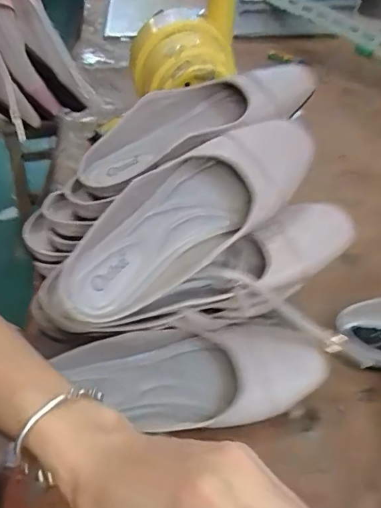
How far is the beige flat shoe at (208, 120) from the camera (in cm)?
46.4
